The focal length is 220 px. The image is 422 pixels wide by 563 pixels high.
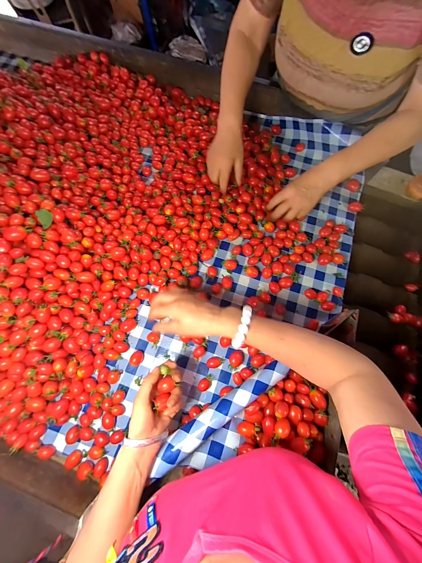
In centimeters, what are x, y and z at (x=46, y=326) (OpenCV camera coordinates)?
(-33.0, 9.0, 44.3)

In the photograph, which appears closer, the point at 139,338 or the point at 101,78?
the point at 139,338

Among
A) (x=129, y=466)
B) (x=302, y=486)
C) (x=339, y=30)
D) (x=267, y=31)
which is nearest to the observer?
(x=302, y=486)

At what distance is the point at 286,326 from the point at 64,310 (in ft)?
1.45

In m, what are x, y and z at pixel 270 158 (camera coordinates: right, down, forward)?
(0.166, -0.345, 0.616)

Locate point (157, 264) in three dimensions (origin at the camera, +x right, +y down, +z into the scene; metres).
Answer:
(-0.131, -0.040, 0.537)

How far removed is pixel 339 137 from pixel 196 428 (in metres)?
0.74

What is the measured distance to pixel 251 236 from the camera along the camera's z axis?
22.24 inches

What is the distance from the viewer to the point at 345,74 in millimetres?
427

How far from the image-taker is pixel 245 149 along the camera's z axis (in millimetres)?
607

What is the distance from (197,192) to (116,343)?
436 mm

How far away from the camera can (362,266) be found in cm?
60.2

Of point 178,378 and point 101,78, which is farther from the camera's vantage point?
point 101,78

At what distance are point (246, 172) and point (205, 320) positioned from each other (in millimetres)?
449

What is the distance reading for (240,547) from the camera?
193 mm

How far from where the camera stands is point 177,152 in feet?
2.11

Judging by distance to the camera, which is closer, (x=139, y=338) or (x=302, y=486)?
(x=302, y=486)

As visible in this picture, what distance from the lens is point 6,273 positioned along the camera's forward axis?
0.42 meters

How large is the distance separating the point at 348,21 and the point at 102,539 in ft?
2.89

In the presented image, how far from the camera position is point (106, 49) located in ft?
2.22

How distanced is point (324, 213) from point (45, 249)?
2.225 feet

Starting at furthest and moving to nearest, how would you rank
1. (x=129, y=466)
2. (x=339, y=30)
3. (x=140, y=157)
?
(x=140, y=157)
(x=339, y=30)
(x=129, y=466)

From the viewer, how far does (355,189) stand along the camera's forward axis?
2.033ft
